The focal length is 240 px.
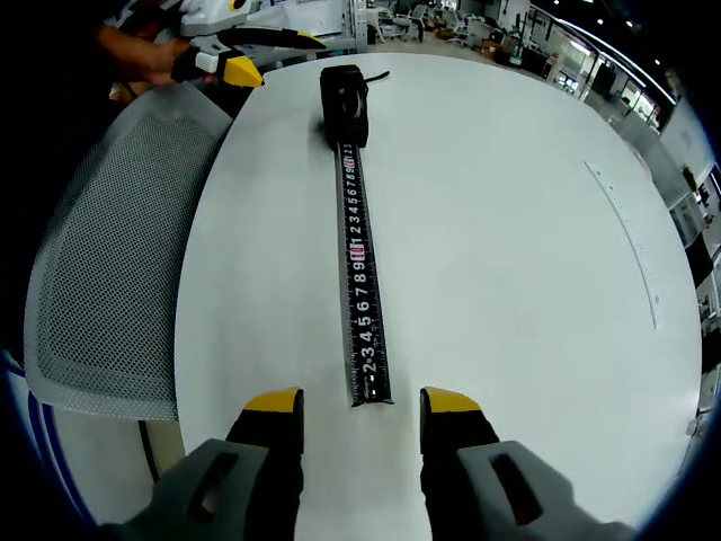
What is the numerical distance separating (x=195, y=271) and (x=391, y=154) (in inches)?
8.97

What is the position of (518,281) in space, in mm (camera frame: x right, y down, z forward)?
(128, 1, 168)

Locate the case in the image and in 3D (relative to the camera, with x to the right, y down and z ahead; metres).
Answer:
(345, 102), at (-0.018, -0.170, 0.182)

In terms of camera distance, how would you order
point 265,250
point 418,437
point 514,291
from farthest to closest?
point 265,250
point 514,291
point 418,437

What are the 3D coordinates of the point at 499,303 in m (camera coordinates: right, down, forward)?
(0.104, 0.019, 0.163)

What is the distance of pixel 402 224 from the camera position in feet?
0.626

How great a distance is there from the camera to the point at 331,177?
215 mm

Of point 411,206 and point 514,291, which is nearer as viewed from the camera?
point 514,291

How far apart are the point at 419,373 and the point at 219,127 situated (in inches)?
17.01

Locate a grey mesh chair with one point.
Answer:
[106,248]

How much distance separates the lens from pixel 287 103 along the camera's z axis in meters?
0.291

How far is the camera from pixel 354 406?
13.8 cm

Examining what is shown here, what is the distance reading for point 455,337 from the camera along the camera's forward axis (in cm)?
15.6

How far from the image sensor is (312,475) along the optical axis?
0.404 ft

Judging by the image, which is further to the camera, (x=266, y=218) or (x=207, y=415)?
(x=266, y=218)

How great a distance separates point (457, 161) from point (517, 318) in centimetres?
17.0

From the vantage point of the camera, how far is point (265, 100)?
305 mm

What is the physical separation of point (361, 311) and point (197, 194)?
27.1cm

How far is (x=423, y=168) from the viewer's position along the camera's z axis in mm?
215
